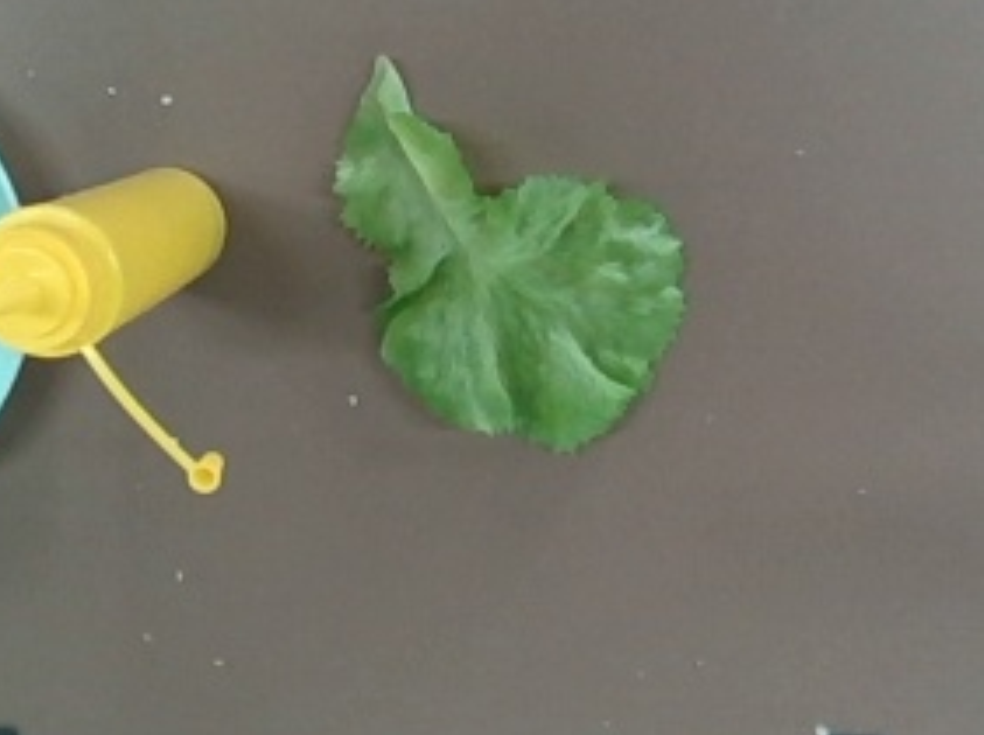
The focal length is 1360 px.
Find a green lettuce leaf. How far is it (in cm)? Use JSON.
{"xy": [534, 313], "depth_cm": 54.5}
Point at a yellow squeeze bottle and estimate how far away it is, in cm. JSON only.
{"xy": [75, 267], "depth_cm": 40.3}
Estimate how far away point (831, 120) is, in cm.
54.0
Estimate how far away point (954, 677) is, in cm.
58.2
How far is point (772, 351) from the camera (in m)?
0.56
